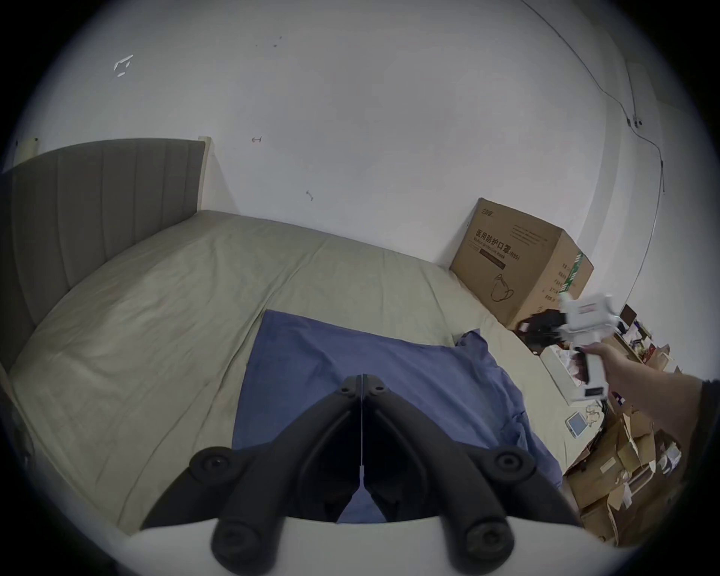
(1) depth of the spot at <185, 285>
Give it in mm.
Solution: approx. 384 mm
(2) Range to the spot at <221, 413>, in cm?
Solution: approx. 21.4 cm
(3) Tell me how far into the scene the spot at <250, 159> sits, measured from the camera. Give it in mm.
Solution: approx. 811 mm
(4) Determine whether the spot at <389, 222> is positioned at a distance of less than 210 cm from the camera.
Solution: yes
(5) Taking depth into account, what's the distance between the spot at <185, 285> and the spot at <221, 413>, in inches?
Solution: approx. 12.9 in
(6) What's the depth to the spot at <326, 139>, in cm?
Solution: approx. 82.5 cm
